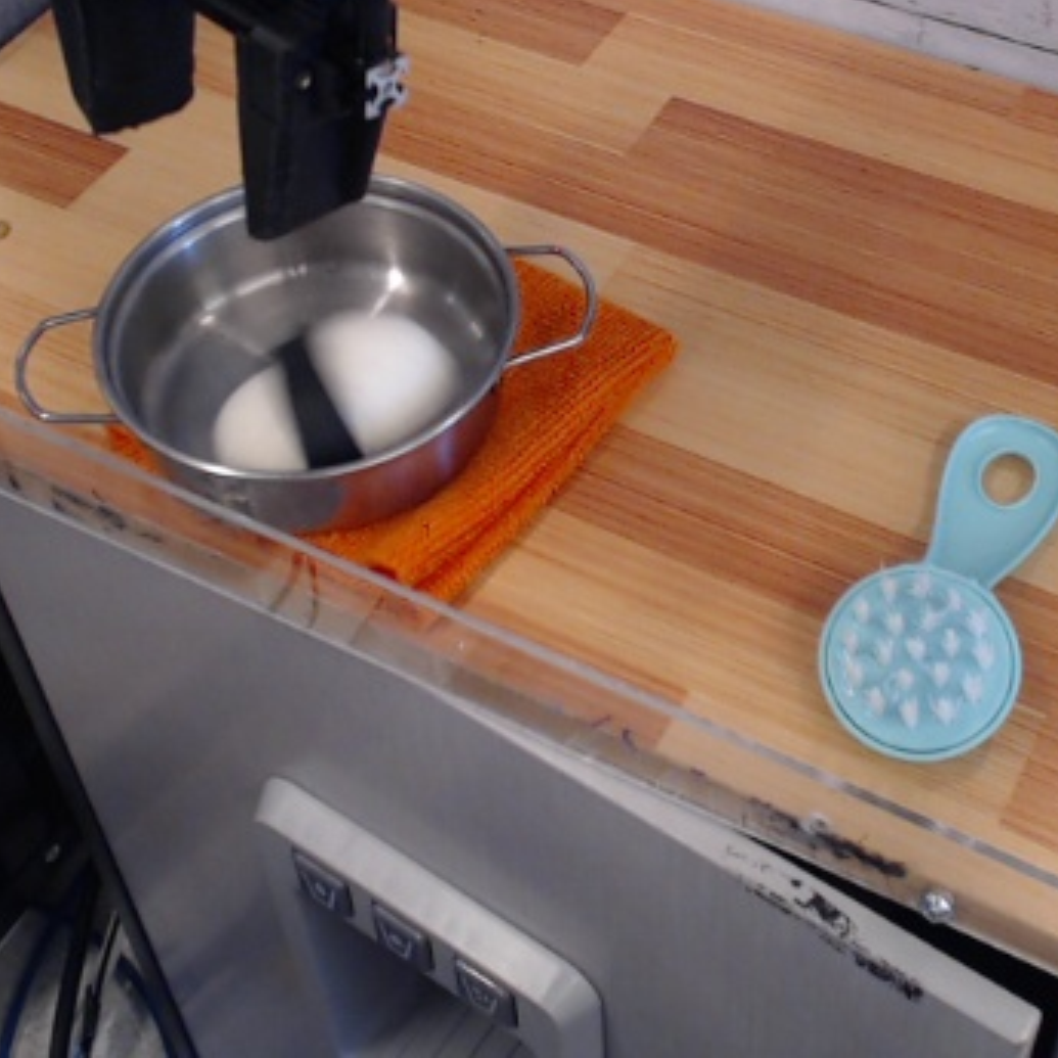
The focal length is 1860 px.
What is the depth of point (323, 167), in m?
0.37
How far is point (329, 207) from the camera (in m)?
0.38
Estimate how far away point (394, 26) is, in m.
0.35
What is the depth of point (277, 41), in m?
0.33
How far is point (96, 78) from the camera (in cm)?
38.8
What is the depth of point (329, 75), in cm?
34.1
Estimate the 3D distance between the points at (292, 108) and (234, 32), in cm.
2.8
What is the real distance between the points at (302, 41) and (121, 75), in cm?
7.6
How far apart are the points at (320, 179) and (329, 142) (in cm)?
0.8
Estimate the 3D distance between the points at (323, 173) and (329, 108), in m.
0.02
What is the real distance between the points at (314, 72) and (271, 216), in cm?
3.4
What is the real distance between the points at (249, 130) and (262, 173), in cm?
0.9
